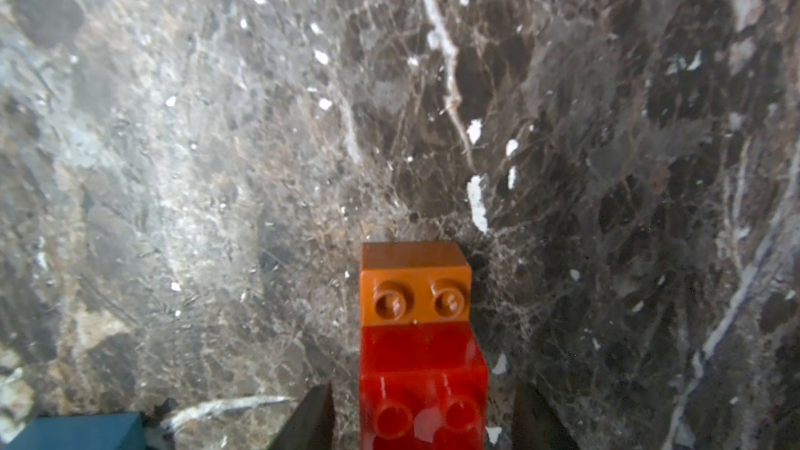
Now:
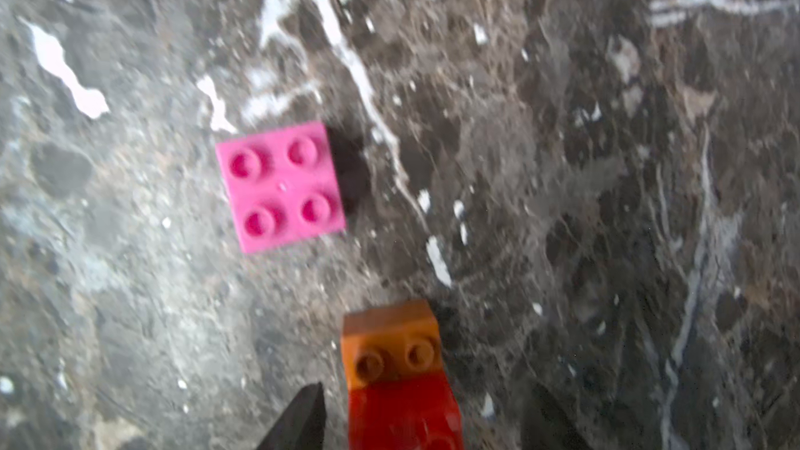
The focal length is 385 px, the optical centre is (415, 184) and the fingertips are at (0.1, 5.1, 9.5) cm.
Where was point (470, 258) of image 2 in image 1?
[514, 207]
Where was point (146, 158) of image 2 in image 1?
[151, 16]
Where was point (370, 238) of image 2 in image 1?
[405, 163]
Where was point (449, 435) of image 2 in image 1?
[473, 399]
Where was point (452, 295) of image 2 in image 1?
[485, 244]
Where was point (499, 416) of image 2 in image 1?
[510, 376]
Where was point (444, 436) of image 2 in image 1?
[467, 399]
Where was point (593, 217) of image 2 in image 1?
[660, 185]
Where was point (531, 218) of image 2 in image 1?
[591, 173]
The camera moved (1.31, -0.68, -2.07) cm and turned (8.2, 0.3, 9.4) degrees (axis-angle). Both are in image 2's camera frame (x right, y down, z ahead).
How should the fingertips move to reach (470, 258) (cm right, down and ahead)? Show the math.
Match in image 1: (514, 207)
Lens distortion: small
Corrected for the turn = (514, 207) rotated by (-8.2, -0.3, -9.4) degrees = (520, 246)
Disparity in x = 520 - 470 = 50 px
Pixels from centre = 520 - 415 = 105 px
Depth = (focal length × move right - pixels from centre × move ahead) / disparity = (385 × 1.31 - 105 × (-2.07)) / 50 = (504.35 - (-217.35)) / 50 = 721.7 / 50 = 14.4 cm
Right of the camera ≈ 2.1 cm
Down from the camera ≈ 2.6 cm
From the fingertips = (right, down, depth) - fingertips = (2.1, 2.6, 14.4) - (0.1, 5.1, 9.5) = (2.0, -2.5, 4.9) cm
Is that point where the fingertips would close? no
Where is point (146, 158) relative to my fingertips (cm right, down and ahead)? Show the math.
Match in image 1: (151, 16)
Lens distortion: small, but non-square pixels can throw off triangulation
Depth by eye ≈ 12.7 cm
Right of the camera = (x - centre x) × depth / focal length = (146 - 415) × 12.7 / 385 = -8.9 cm
Down from the camera = (y - centre y) × depth / focal length = (158 - 184) × 12.7 / 385 = -0.9 cm
From the fingertips = (right, down, depth) - fingertips = (-8.9, -0.9, 12.7) - (0.1, 5.1, 9.5) = (-9.0, -6.0, 3.2) cm
Is that point where the fingertips would close? no
